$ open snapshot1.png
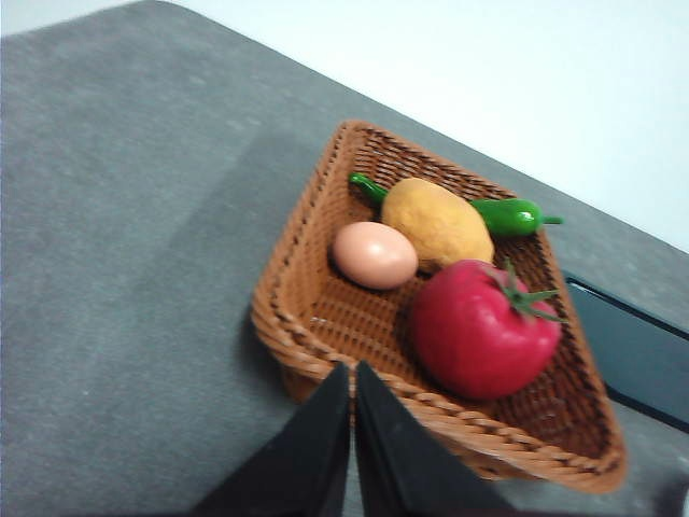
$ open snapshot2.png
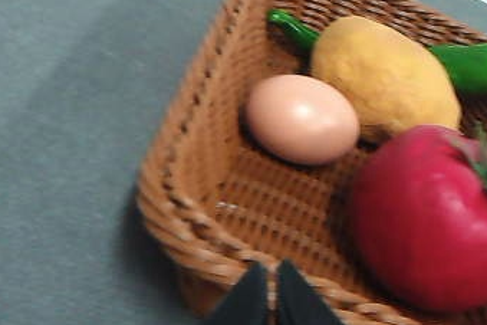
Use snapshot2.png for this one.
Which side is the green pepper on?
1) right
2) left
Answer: 1
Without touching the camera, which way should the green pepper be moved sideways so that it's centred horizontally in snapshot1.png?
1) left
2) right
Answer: 1
